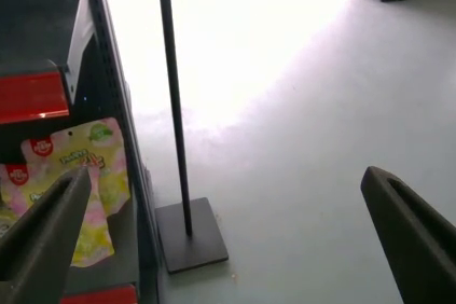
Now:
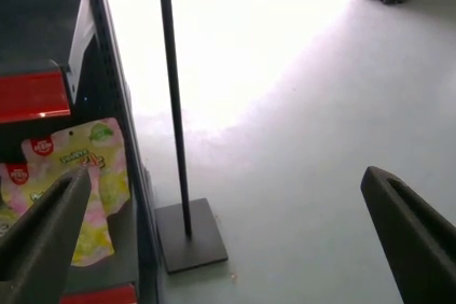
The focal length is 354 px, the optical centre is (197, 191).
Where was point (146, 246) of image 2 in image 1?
[146, 246]
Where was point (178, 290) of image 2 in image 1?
[179, 290]
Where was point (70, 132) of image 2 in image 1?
[69, 132]
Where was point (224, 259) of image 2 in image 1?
[225, 258]
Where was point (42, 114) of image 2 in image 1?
[42, 115]
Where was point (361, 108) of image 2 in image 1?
[361, 106]
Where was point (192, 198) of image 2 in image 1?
[192, 198]
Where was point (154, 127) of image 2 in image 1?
[155, 126]
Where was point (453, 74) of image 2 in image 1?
[453, 72]
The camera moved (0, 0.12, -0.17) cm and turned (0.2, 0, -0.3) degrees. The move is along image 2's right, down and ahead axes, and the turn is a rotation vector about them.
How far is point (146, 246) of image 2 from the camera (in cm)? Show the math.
Match in image 1: (146, 246)
Lens distortion: small
With the camera's turn undone = (146, 246) rotated by (-0.2, 0, 0.3) degrees = (146, 247)
Disparity in y = 247 - 246 = 1 px, too small to triangulate
Estimated depth: about 103.7 cm
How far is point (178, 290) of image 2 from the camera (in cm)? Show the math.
Match in image 1: (179, 290)
Lens distortion: small
With the camera's turn undone = (179, 290) rotated by (-0.2, 0, 0.3) degrees = (178, 291)
Disparity in y = 291 - 290 = 1 px, too small to triangulate
Estimated depth: about 117.8 cm
